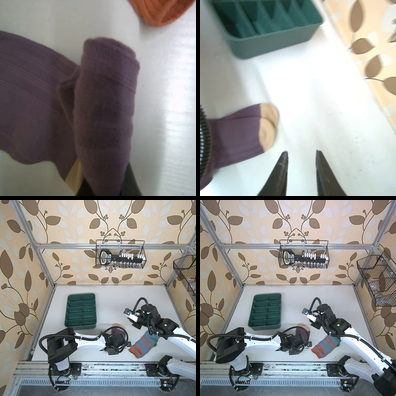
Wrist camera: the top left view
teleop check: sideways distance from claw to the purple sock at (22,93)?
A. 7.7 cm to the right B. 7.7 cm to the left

B

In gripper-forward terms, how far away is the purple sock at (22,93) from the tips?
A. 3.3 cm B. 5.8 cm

A

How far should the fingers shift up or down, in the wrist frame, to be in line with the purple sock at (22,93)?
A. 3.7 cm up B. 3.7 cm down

A

